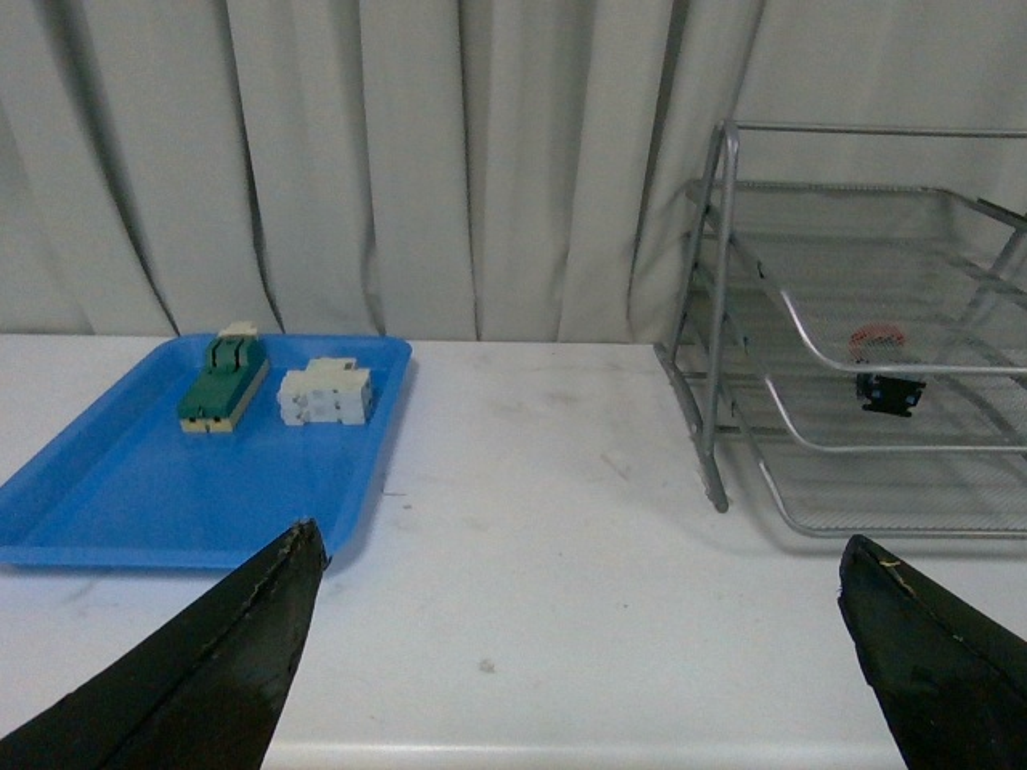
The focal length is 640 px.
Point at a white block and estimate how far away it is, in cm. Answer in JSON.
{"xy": [324, 395], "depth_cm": 57.1}
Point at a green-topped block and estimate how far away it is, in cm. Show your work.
Pixel: (222, 382)
Edges: (201, 370), (253, 397)
Size in the image = √((253 - 201)² + (397 - 370)²) = 59 px
Real size ≈ 5.6 cm
Depth = focal length × real size / size in the image = 640 × 5.6 / 59 = 60.7 cm
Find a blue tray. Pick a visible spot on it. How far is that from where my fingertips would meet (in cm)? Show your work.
Where the fingertips would meet: pixel (569, 529), depth ≈ 10.2 cm
Blue tray: pixel (114, 480), depth ≈ 51.5 cm
Forward = object depth - fingertip depth = 51.5 - 10.2 = 41.3 cm
Right of the fingertips ≈ -33.2 cm
Down from the fingertips ≈ 4.8 cm
Distance = √(forward² + right² + down²) = √(41.3² + (-33.2)² + 4.8²) = 53.2 cm
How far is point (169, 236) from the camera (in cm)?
65.7
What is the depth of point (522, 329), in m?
0.73
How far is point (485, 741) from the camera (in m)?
0.34
